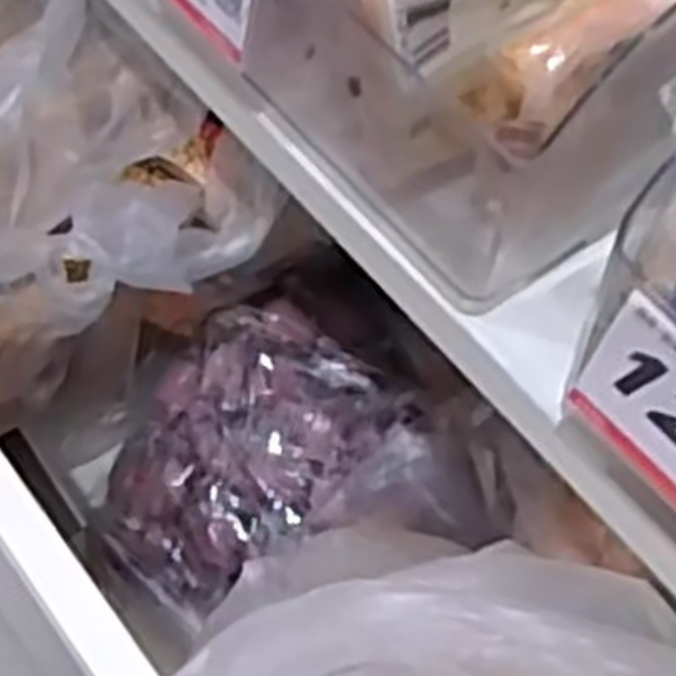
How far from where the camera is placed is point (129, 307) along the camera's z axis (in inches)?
29.90

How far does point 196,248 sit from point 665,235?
1.161 feet

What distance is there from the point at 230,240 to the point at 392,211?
189 mm

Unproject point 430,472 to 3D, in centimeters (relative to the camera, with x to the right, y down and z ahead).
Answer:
(5.1, 7.7, 71.7)

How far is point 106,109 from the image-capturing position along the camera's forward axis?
70.2 centimetres

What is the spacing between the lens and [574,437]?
18.49 inches

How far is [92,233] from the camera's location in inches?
24.92

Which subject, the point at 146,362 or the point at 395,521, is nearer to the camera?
the point at 395,521

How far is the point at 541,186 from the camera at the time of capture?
503mm

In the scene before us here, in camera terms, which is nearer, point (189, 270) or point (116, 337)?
point (189, 270)

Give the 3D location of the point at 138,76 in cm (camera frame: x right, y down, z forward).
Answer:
(-11.8, -15.5, 70.2)

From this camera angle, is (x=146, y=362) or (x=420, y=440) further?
(x=146, y=362)

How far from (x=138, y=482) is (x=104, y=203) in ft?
0.693

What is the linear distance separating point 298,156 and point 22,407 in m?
0.307

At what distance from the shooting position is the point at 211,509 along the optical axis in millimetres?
737

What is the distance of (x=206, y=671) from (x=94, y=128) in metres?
0.425

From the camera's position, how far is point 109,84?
0.703 meters

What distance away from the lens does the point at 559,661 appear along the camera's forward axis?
0.325 m

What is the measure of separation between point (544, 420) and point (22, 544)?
0.206 metres

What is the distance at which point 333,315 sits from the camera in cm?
80.3

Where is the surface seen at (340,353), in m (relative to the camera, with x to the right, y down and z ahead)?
(0.000, 0.010, 0.777)
